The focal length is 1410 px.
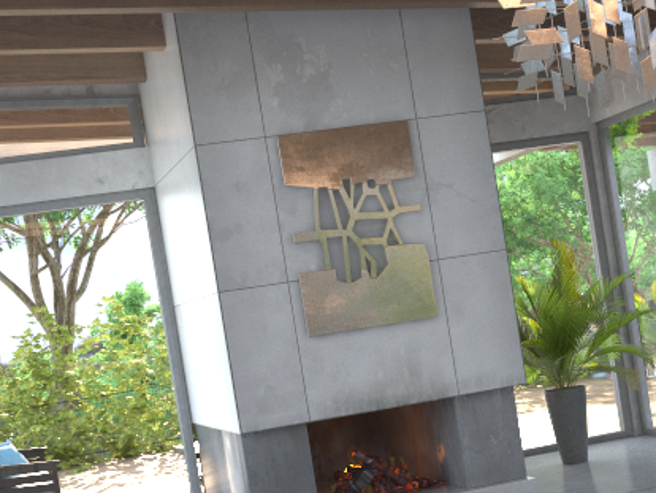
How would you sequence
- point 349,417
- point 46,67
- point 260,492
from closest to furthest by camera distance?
point 260,492, point 46,67, point 349,417

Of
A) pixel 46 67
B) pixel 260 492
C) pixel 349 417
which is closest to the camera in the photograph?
pixel 260 492

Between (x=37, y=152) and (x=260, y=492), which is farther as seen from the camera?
(x=37, y=152)

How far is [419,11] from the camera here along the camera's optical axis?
9.73 metres

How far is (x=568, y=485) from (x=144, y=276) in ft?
12.4

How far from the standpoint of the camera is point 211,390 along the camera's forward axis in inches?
396

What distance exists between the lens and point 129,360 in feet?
36.7

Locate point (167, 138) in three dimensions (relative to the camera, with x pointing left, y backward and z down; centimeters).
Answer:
(117, -1033, -78)

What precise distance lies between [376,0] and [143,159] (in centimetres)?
301

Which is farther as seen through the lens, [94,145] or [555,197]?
[555,197]

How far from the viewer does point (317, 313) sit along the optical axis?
9.34m

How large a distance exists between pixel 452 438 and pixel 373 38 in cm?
281

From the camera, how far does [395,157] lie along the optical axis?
956 cm

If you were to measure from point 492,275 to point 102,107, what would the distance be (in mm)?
3577

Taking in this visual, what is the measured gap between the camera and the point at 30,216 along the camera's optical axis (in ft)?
36.4

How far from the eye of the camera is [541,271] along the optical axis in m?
12.1

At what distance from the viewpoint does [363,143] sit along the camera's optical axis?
31.2ft

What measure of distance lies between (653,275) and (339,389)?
11.6ft

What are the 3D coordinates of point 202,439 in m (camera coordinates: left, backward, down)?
(0.99, -11.01, 1.52)

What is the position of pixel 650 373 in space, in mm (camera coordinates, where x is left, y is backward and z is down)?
(-2745, -11881, 1079)

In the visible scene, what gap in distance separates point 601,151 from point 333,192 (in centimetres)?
367

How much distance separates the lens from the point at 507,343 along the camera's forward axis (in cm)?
969

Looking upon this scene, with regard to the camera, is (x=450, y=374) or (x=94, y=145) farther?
(x=94, y=145)
